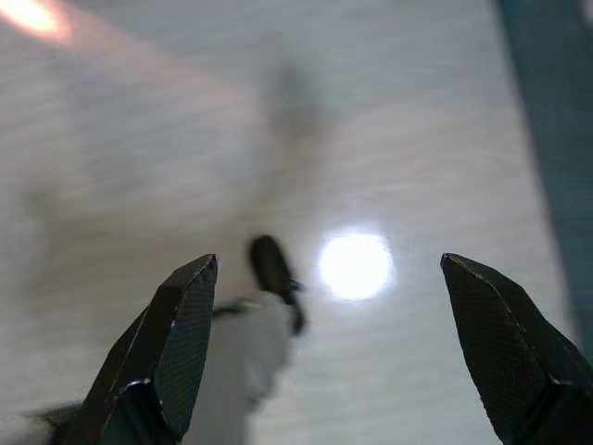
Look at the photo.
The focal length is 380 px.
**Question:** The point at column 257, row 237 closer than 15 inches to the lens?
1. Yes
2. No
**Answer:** 2

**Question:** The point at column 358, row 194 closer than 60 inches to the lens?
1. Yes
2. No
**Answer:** 1

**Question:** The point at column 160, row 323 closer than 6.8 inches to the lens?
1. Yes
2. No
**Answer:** 1

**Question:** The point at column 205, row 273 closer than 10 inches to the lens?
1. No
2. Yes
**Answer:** 2

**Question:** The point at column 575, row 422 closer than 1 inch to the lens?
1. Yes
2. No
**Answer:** 2

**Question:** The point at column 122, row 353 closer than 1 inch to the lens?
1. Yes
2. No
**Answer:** 2

